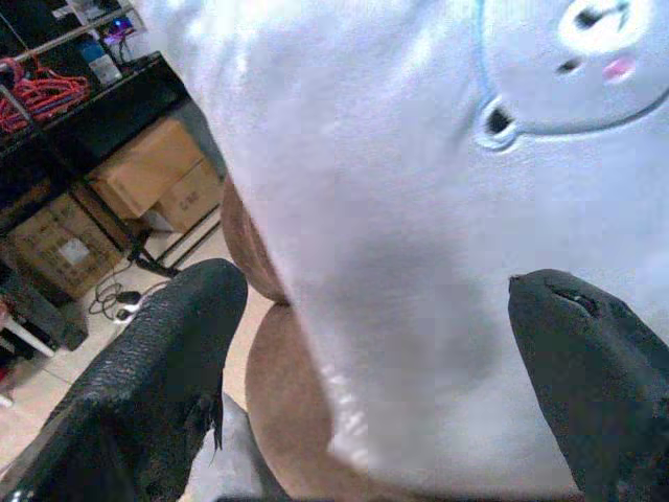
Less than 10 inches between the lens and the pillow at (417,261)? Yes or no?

yes

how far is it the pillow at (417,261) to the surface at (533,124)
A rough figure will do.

3 inches

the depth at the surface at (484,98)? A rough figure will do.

6 inches

